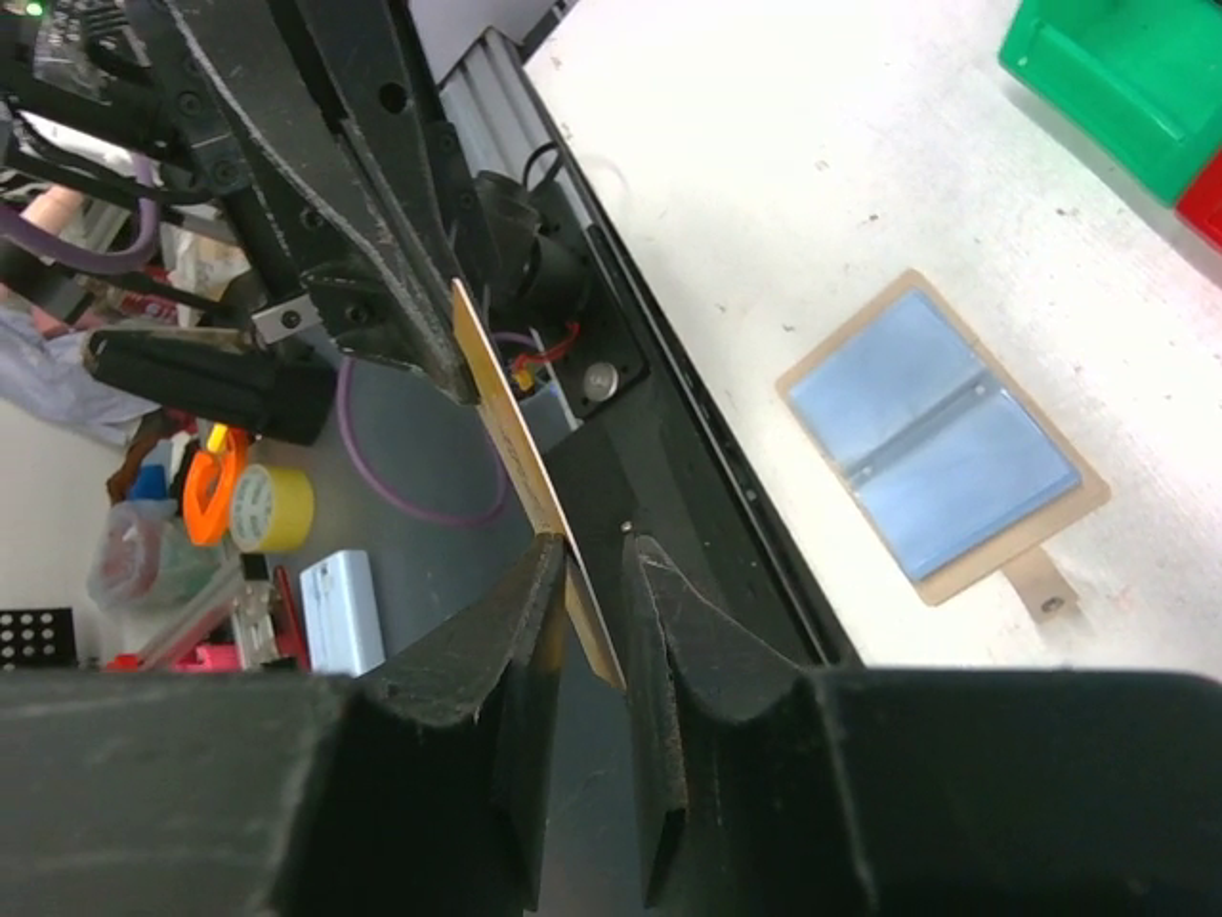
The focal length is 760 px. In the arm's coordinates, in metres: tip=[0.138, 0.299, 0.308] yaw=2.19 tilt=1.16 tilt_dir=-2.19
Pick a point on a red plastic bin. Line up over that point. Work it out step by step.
Red plastic bin: at (1198, 205)
Where the gripper would land: (953, 577)
Error right in the image ≈ 0.118 m
Error up in the image ≈ 0.155 m
Image right, in the arm's axes = (cos(yaw), sin(yaw)) = (cos(2.19), sin(2.19)) = (-0.580, 0.814)
Image up, in the arm's axes = (-sin(yaw), cos(yaw)) = (-0.814, -0.580)
Move = error right · image right + error up · image up = 0.118 · (-0.580, 0.814) + 0.155 · (-0.814, -0.580) = (-0.195, 0.006) m
Goal = tip + move = (0.138, 0.299) + (-0.195, 0.006) = (-0.057, 0.305) m
Distance to move = √((-0.195)² + 0.006²) = 0.195 m
Lined up before the move (within 0.02 m)? 0.195 ≥ 0.02, so no
